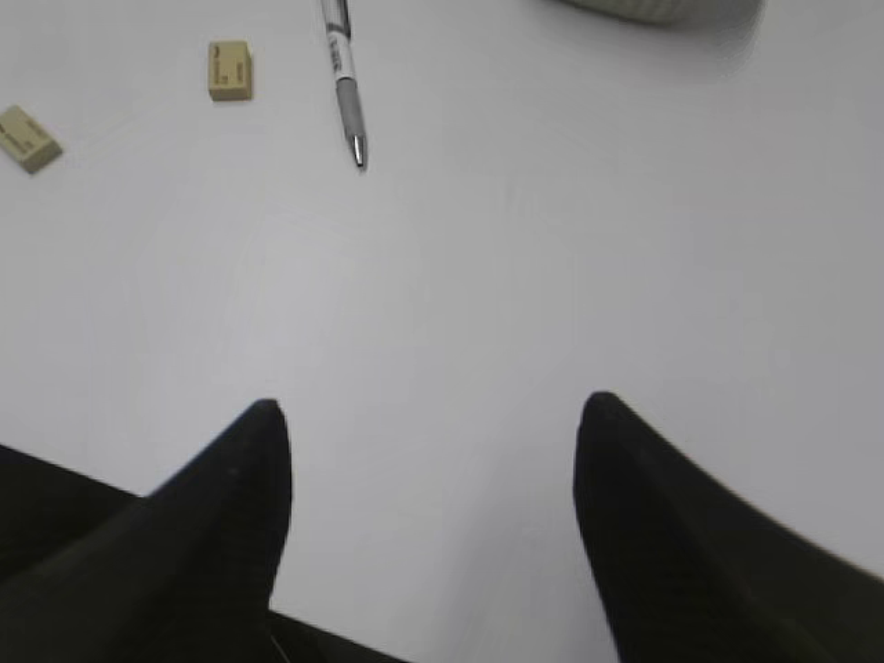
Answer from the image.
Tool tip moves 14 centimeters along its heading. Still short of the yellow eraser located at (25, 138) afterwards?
yes
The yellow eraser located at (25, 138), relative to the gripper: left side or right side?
left
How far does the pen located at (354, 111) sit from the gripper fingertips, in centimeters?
~29.7 centimeters
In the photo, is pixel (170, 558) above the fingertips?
no
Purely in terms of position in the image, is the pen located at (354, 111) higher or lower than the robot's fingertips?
higher
